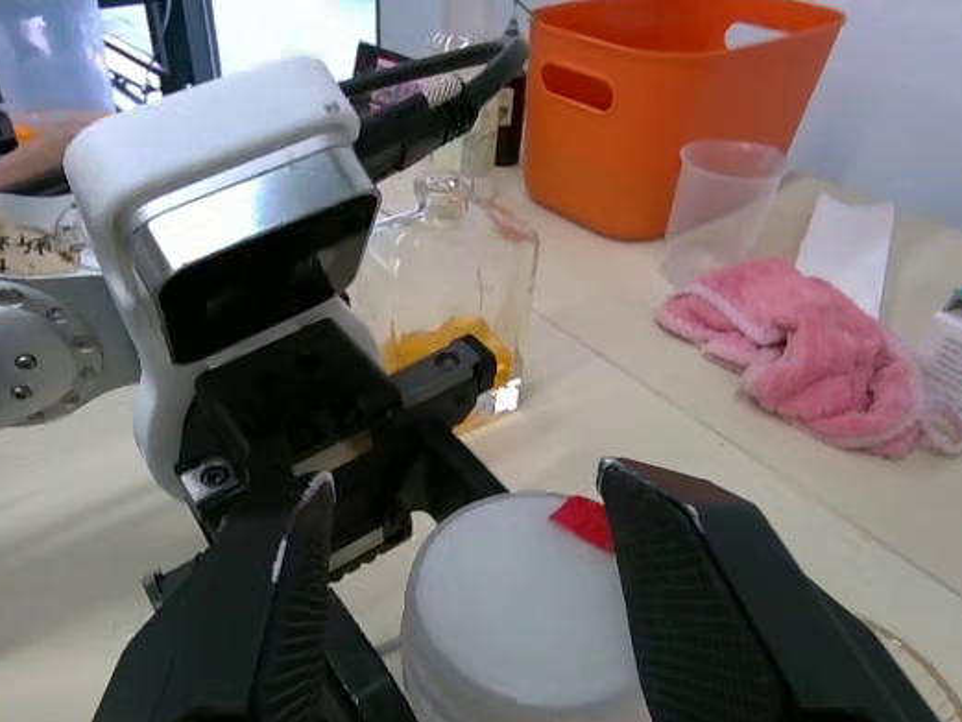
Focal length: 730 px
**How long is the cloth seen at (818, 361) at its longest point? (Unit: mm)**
167 mm.

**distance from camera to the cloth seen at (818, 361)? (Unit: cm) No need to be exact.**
41 cm.

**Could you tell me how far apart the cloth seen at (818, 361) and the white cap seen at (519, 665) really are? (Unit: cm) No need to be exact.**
39 cm.

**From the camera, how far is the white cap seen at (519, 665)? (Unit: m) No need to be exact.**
0.09 m.

